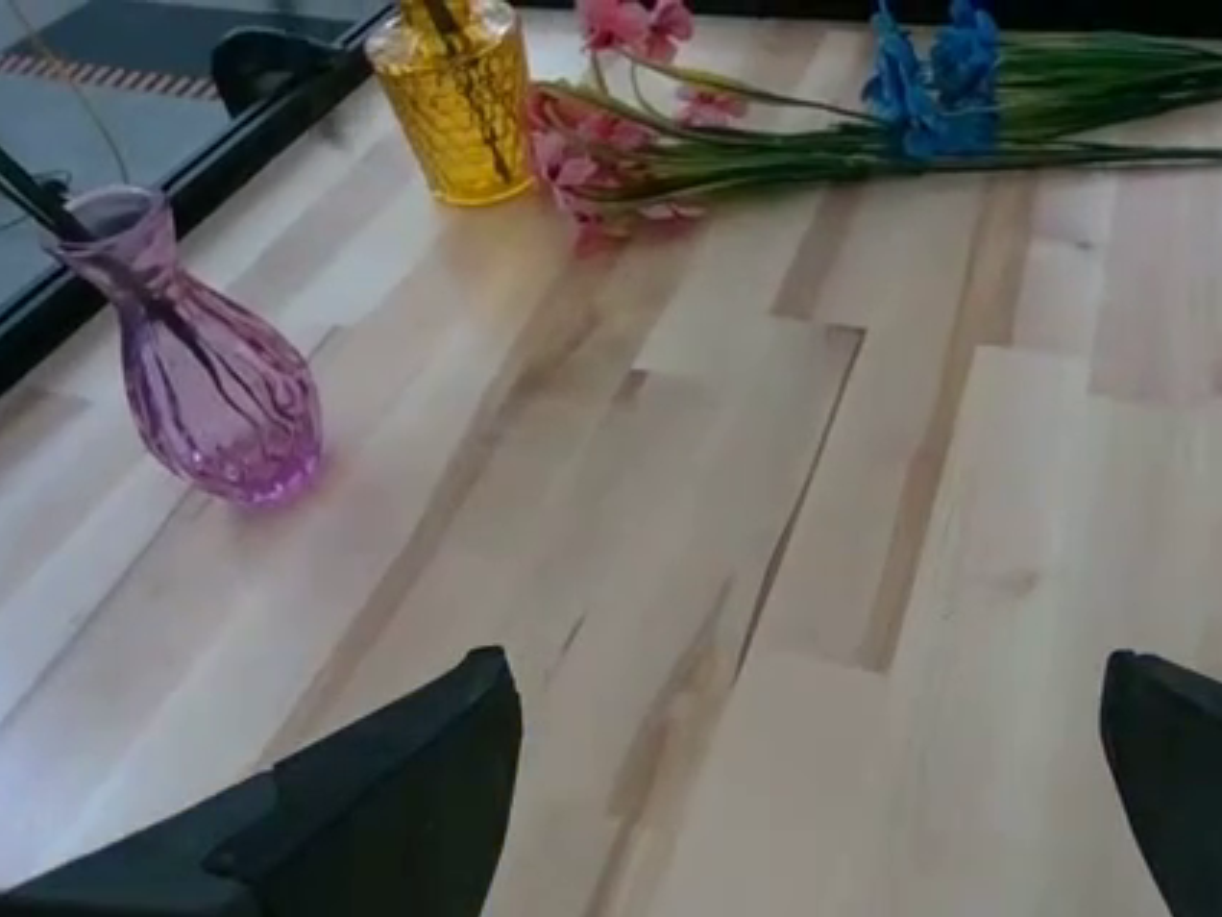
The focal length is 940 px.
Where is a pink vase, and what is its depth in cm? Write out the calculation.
Pixel: (220, 379)
Opposite edges: (87, 243), (300, 490)
Size in pixels = √((300 - 87)² + (490 - 243)²) = 326 px
Physical size ≈ 10.5 cm
Depth = focal length · physical size / size in pixels = 940 · 10.5 / 326 = 30.3 cm
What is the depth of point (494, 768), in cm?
9.7
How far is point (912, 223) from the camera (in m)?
0.422
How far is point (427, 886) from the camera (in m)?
0.081
